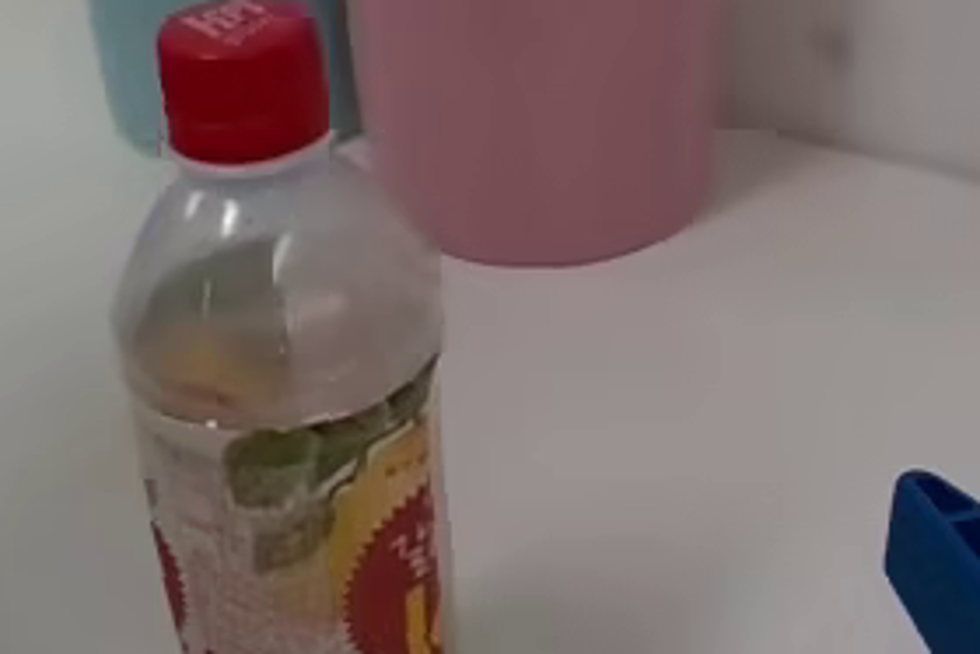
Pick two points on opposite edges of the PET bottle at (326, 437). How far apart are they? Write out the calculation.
Actual size: about 6.1 cm
Edge pixels: (139, 452), (439, 428)
Size in pixels = sqrt((439 - 139)^2 + (452 - 428)^2) = 301 px
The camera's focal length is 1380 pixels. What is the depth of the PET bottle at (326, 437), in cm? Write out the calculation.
Distance from the camera = focal length * actual size / size in pixels = 1380 * 6.1 / 301 = 28.0 cm
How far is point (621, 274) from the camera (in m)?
0.538
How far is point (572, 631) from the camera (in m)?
0.384
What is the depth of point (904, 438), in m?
0.441
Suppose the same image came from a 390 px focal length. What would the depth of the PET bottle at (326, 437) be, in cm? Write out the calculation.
Distance from the camera = focal length * actual size / size in pixels = 390 * 6.1 / 301 = 7.9 cm
